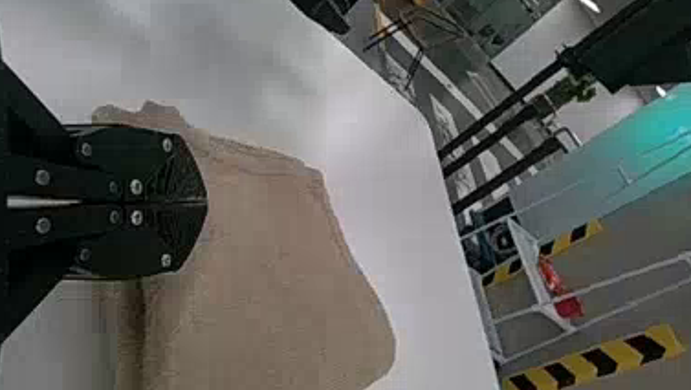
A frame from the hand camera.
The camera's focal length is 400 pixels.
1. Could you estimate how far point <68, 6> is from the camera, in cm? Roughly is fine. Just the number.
32
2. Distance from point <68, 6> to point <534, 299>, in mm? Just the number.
2275
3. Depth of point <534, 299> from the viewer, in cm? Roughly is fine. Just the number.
210
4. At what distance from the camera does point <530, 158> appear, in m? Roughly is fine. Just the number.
2.02
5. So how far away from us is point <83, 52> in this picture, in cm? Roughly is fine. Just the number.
30
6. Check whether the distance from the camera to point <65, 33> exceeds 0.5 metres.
No
